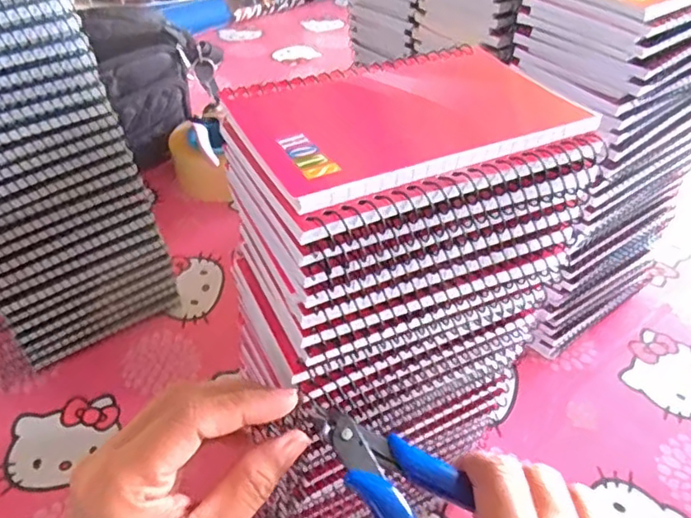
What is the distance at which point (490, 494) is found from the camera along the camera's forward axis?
216mm

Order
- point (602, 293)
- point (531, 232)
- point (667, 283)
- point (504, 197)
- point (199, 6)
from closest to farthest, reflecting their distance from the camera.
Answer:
point (504, 197)
point (531, 232)
point (602, 293)
point (667, 283)
point (199, 6)

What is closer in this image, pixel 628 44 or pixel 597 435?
pixel 628 44

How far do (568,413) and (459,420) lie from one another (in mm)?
167

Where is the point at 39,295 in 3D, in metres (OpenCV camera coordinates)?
(-0.231, 0.028, 0.443)

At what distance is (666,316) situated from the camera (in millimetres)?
535

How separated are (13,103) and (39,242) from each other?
10.4 cm

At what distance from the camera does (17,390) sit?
0.460m

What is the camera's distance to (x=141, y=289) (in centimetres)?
50.3

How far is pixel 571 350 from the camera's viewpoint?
0.504 metres

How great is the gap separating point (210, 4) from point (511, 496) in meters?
1.006

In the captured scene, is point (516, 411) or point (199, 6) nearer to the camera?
point (516, 411)

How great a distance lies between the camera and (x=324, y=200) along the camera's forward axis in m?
0.190

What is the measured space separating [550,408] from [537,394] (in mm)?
15

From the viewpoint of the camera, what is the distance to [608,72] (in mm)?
359

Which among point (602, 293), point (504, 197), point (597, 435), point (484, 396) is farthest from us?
point (602, 293)

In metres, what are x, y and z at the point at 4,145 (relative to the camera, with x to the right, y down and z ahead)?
(-0.217, -0.072, 0.374)

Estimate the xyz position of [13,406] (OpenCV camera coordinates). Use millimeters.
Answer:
(-254, 113, 449)

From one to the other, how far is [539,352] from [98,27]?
53.5 centimetres

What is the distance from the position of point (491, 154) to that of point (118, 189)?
1.055ft

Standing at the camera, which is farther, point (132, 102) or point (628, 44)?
point (132, 102)

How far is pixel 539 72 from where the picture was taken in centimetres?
39.3

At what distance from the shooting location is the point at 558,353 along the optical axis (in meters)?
0.499
